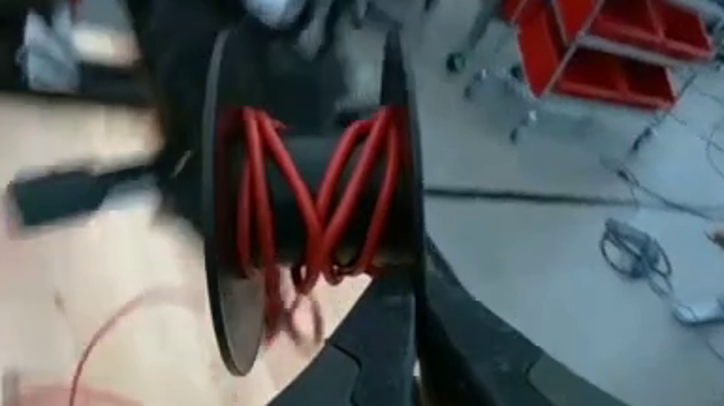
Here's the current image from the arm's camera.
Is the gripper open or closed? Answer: The gripper is closed on the object it is holding.
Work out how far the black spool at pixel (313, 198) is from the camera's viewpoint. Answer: 11.9 centimetres.
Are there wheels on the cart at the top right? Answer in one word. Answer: Yes
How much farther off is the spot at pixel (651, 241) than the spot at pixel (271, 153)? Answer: 262.9 centimetres.
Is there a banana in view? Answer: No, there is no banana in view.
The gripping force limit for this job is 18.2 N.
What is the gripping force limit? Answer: The gripping force limit is 18.2 N.
